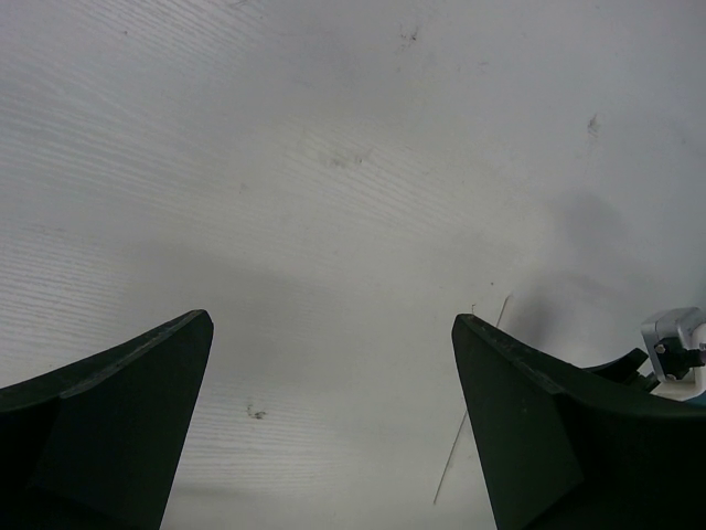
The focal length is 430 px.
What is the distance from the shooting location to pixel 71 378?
8.5cm

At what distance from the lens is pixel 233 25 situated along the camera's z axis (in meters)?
0.221

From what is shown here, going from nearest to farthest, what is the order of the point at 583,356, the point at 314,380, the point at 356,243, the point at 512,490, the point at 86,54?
the point at 512,490 → the point at 86,54 → the point at 356,243 → the point at 314,380 → the point at 583,356

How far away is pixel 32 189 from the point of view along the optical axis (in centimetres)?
20.7

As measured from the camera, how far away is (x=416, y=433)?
15.41 inches

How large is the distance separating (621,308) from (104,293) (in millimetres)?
497

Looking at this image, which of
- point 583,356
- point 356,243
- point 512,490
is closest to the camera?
point 512,490

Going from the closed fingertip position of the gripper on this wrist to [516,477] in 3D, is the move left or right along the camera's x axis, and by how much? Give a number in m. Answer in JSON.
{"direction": "right", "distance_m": 0.043}

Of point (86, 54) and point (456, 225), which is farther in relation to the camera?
point (456, 225)

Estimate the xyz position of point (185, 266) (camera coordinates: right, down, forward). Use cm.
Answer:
(-9.5, -0.3, 25.2)

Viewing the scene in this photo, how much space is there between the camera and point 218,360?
0.922 ft

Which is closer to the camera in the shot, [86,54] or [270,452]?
[86,54]

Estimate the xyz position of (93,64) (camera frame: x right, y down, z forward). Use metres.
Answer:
(-0.121, -0.098, 0.201)

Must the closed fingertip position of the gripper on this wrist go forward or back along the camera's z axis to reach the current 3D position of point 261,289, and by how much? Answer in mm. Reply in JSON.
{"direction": "forward", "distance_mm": 128}

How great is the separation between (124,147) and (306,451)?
25.2 cm

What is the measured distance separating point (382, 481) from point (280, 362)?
0.176m

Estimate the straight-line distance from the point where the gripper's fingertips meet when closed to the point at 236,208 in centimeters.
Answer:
13.2

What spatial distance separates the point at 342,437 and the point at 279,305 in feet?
0.450

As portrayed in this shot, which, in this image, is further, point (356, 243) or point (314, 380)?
point (314, 380)

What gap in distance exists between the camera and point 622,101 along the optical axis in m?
0.364

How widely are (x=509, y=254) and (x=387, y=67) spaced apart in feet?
0.615

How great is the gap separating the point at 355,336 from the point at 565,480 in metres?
0.250

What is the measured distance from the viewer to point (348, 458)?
364 millimetres

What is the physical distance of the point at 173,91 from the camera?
0.219 metres

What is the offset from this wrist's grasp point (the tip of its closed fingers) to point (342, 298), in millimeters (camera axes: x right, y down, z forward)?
(1, 2, 157)

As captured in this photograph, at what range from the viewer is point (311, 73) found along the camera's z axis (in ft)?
0.806

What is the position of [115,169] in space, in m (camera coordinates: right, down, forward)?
(-0.120, -0.052, 0.219)
